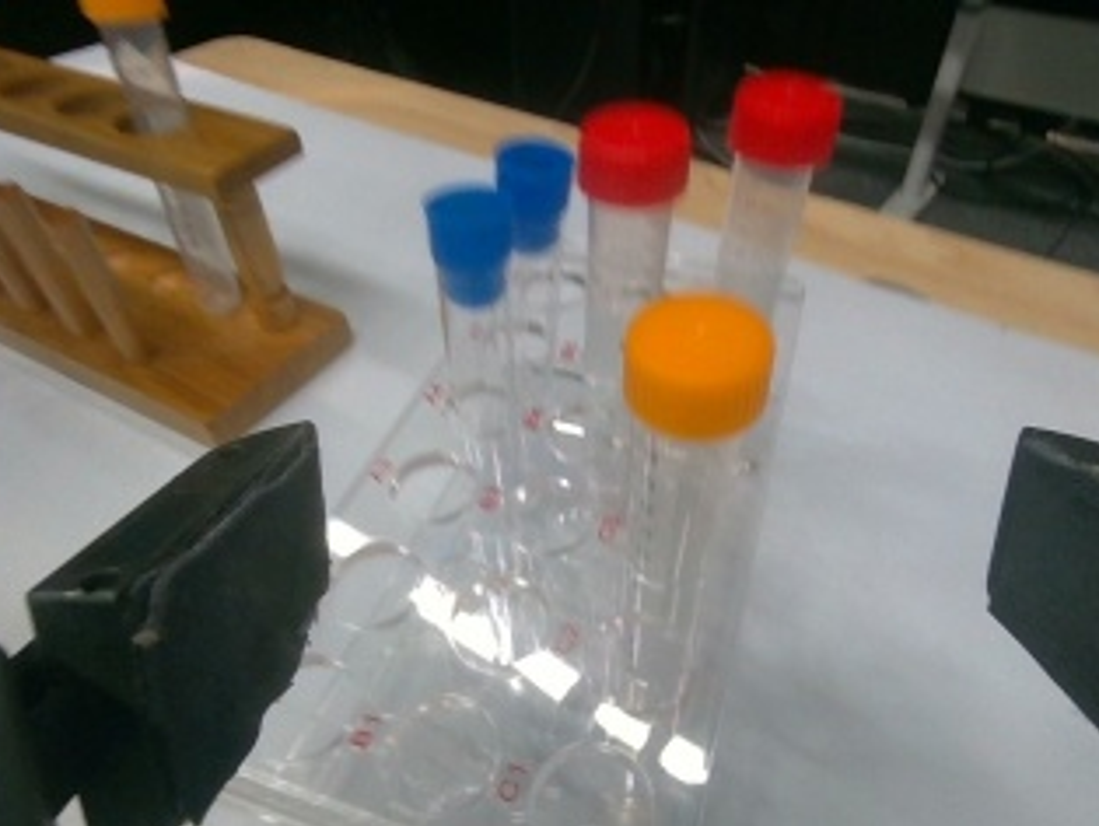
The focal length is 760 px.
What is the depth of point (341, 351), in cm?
29.0
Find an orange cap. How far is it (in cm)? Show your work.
Pixel: (698, 348)
Endpoints: (624, 367), (771, 367)
Size in the image = 771 - 624 = 147 px
Actual size ≈ 2.0 cm
Distance from the camera = focal length * actual size / size in the image = 760 * 2.0 / 147 = 10.3 cm
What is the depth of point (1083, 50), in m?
1.32
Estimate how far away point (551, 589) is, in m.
0.14
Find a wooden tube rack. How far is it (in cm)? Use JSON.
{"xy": [47, 278], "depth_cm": 25.3}
